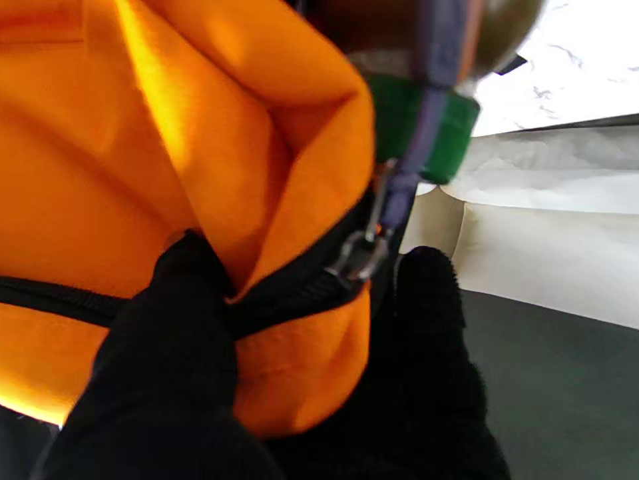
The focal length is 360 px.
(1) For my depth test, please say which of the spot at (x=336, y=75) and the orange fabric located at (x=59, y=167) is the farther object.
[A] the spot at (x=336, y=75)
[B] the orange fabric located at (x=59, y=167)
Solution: [B]
